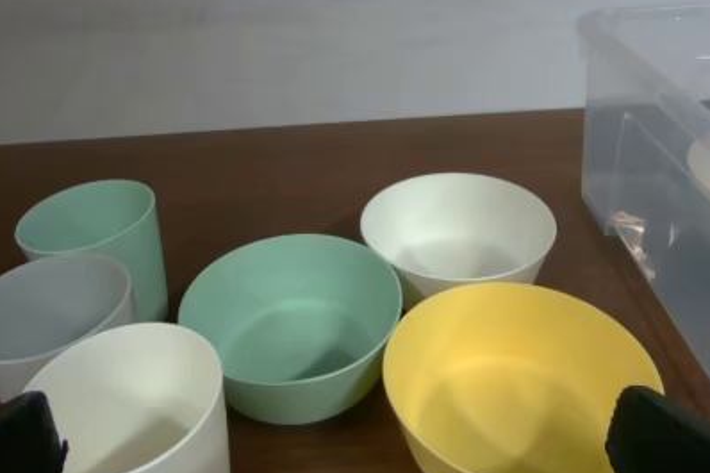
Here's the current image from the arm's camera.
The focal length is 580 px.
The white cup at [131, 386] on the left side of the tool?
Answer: Yep.
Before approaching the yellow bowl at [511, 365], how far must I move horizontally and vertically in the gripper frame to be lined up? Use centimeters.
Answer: Right 9 centimeters / down 14 centimeters.
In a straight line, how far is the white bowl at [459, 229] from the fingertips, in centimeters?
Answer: 33 centimeters.
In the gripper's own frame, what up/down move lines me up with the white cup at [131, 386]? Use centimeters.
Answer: Down 11 centimeters.
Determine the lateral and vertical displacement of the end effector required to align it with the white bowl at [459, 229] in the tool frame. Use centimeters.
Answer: Right 8 centimeters / down 12 centimeters.
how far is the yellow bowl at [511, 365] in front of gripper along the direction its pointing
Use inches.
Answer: 7 inches.
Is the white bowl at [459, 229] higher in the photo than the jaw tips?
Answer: Yep.
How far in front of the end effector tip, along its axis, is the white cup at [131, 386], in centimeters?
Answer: 12 centimeters.
